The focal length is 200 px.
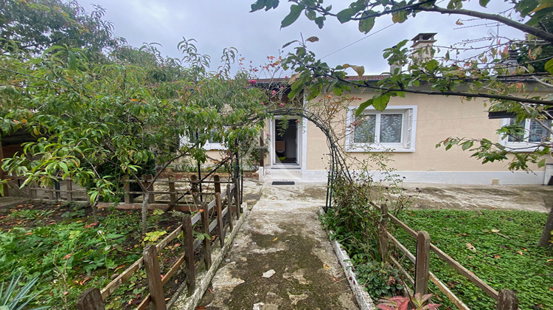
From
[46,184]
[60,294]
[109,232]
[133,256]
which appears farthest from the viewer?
[109,232]

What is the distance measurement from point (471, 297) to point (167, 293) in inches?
114

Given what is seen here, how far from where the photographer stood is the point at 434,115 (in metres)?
6.12

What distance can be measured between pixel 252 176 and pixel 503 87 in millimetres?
5996

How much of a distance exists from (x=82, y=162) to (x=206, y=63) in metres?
2.10

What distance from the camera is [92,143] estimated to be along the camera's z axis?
80.0 inches

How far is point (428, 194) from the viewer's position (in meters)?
5.28

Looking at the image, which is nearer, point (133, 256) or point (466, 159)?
point (133, 256)

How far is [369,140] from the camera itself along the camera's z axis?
16.9 feet

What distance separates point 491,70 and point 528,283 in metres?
2.19

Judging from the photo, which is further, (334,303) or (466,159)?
(466,159)

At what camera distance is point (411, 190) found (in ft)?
18.3

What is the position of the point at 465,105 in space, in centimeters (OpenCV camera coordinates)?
(577, -152, 607)

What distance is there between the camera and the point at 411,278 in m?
1.79

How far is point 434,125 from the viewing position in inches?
243

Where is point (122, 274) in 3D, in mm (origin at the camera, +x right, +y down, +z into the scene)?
(-986, 768, 1274)

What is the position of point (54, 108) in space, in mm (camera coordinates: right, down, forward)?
(-1792, -379, 1607)

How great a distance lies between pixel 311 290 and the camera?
6.61 feet

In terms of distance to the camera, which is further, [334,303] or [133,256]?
[133,256]

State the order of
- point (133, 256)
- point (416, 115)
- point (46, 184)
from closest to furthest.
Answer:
1. point (46, 184)
2. point (133, 256)
3. point (416, 115)

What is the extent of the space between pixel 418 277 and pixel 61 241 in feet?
12.6

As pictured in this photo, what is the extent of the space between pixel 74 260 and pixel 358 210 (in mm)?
3254

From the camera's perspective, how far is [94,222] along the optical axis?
318 cm
